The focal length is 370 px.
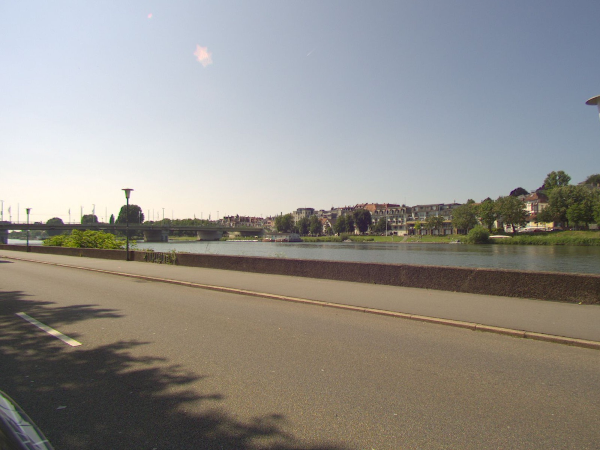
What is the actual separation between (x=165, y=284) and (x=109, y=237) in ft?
60.2

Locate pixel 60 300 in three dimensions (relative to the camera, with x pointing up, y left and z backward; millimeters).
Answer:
(-1729, 5631, -8925)

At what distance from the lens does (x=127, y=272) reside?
51.5 ft

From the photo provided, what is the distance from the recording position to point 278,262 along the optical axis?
13.1 meters

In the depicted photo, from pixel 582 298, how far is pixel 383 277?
443 centimetres

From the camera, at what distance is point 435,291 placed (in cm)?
926

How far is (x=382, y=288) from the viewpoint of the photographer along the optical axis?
9952 mm

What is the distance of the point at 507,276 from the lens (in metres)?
8.26

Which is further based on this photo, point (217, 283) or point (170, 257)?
point (170, 257)

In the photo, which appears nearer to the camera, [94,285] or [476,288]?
[476,288]

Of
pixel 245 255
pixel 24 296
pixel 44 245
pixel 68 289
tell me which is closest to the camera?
pixel 24 296

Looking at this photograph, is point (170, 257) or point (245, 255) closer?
point (245, 255)

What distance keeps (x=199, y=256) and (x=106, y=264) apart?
21.3 ft

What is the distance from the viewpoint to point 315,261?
12.0m

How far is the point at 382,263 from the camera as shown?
10692mm

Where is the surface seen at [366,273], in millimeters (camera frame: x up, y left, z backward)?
(-1356, -1907, -10687)

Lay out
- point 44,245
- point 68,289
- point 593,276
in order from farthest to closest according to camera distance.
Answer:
1. point 44,245
2. point 68,289
3. point 593,276

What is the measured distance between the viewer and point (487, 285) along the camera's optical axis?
8.51 m

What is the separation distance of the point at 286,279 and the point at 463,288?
542 centimetres

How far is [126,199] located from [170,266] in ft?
18.8

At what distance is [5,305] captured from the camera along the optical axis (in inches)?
320

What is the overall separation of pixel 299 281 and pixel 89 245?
22888mm

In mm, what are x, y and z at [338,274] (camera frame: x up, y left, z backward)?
(-1463, -1185, -11349)
